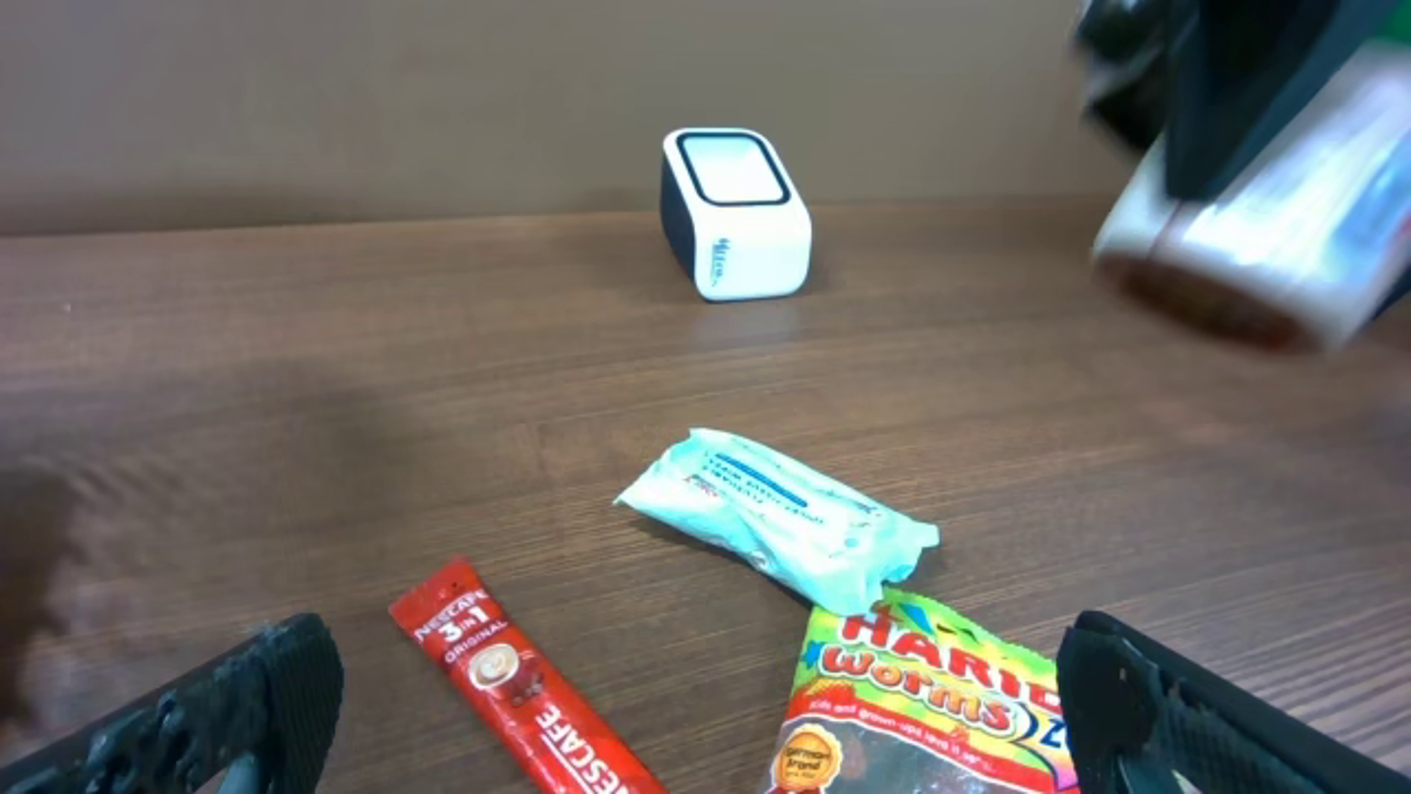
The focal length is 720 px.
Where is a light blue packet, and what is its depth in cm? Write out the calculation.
Position in the image: (733, 492)
Opposite edges: (655, 463), (901, 577)
Size in pixels = sqrt((901 - 655)^2 + (577 - 463)^2) = 271 px
Actual size ≈ 12.0 cm
Depth = focal length * actual size / size in pixels = 720 * 12.0 / 271 = 31.9 cm
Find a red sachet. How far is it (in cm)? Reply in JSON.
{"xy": [569, 750], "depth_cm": 23.7}
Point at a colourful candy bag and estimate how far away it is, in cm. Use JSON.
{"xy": [922, 715], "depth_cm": 24.0}
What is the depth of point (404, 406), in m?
0.387
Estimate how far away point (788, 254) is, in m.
0.507
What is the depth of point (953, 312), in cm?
54.0
